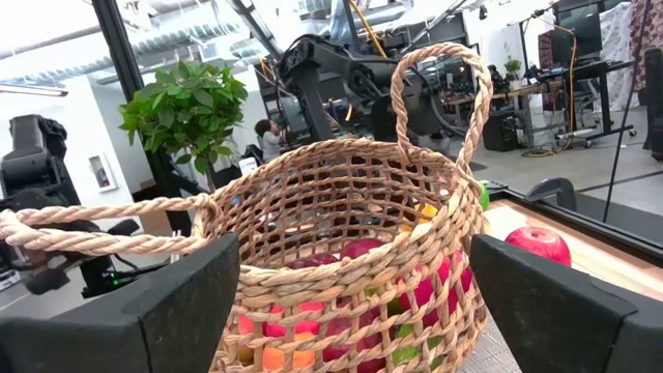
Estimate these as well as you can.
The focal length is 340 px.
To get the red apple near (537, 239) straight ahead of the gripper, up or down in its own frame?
down
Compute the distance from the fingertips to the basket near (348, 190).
365 millimeters
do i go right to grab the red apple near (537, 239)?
yes
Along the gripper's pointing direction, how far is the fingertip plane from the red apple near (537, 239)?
255 millimeters
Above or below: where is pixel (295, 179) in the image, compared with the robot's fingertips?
above
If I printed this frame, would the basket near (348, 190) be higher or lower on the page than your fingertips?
higher
